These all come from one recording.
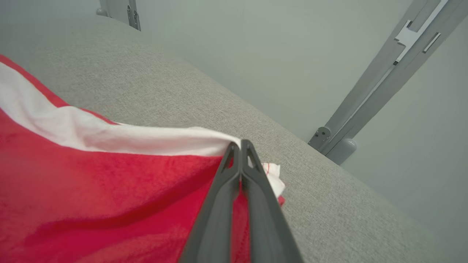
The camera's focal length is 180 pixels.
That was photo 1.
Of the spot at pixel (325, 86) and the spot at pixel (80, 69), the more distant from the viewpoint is the spot at pixel (325, 86).
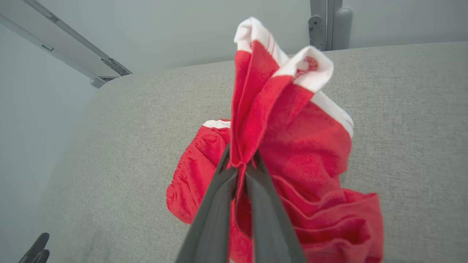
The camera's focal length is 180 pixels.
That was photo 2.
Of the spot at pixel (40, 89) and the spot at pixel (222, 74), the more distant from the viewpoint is the spot at pixel (40, 89).
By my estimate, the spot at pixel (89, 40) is eight hundred ten millimetres from the camera.
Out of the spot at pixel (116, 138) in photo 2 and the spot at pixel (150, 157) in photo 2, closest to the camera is the spot at pixel (150, 157) in photo 2.
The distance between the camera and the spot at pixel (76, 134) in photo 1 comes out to one hundred thirty-eight millimetres.
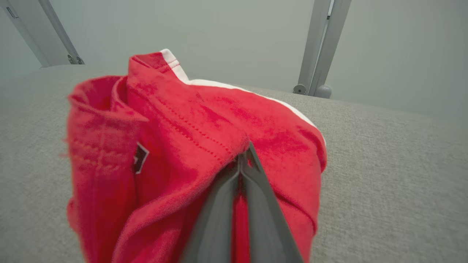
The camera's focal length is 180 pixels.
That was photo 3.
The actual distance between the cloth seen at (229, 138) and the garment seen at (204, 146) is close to twelve millimetres.
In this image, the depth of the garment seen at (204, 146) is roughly eighty-one millimetres.
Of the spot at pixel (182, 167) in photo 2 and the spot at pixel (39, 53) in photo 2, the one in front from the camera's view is the spot at pixel (182, 167) in photo 2.
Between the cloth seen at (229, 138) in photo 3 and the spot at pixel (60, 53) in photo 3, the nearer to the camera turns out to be the cloth seen at (229, 138) in photo 3.
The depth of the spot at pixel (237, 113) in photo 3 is one hundred nineteen millimetres.
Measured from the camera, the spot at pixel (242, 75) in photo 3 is five hundred seventy-two millimetres away.
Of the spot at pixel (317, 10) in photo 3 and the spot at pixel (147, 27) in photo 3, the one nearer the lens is the spot at pixel (317, 10) in photo 3.
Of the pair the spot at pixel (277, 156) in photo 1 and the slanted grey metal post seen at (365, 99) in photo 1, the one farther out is the slanted grey metal post seen at (365, 99) in photo 1.
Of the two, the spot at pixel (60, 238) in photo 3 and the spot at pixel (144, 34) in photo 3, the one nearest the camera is the spot at pixel (60, 238) in photo 3.
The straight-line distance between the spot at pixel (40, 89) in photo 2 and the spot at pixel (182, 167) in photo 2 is nine hundred forty millimetres.
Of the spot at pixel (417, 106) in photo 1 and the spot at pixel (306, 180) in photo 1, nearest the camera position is the spot at pixel (306, 180) in photo 1.
